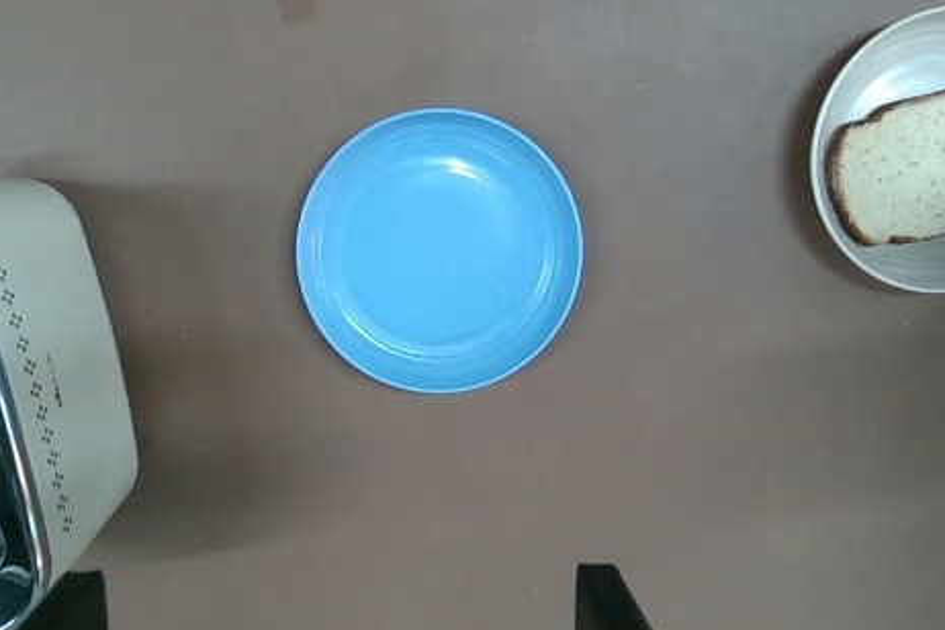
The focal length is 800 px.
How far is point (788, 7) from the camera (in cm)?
55.4
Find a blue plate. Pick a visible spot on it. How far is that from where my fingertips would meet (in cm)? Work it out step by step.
Where the fingertips would meet: at (347, 584), depth ≈ 16.4 cm
Blue plate: at (438, 244), depth ≈ 56.6 cm
Ahead = object depth - fingertip depth = 56.6 - 16.4 = 40.2 cm
Right of the fingertips ≈ 4.0 cm
Down from the fingertips ≈ -9.1 cm
Total distance = sqrt(ahead^2 + right^2 + down^2) = sqrt(40.2^2 + 4.0^2 + (-9.1)^2) = 41.4 cm
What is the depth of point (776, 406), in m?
0.597
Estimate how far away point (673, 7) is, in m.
0.552
